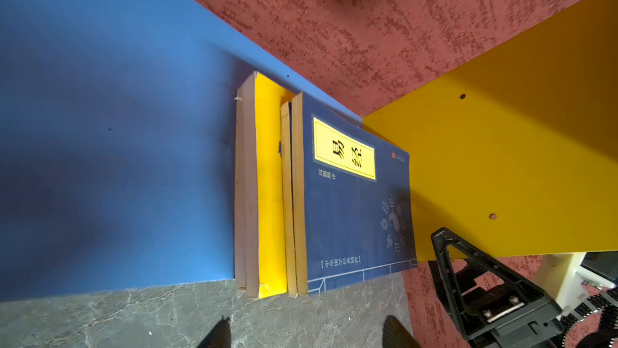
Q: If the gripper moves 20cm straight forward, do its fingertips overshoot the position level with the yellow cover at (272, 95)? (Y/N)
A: Y
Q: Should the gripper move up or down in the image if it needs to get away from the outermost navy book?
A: Down
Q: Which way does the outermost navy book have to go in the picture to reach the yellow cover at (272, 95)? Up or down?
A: Up
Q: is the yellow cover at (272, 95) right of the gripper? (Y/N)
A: N
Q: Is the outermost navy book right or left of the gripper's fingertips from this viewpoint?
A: Right
